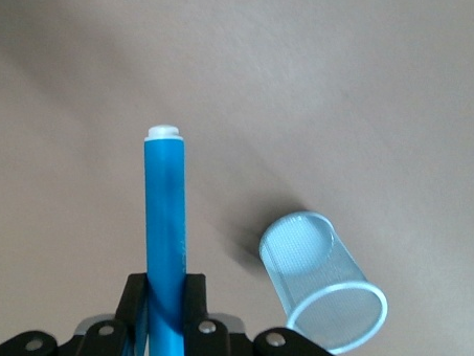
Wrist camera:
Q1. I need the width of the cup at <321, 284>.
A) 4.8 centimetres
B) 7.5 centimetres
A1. B

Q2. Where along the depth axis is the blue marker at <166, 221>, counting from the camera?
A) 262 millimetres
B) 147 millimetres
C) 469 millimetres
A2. B

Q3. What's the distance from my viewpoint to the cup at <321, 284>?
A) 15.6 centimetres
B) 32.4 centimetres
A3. B

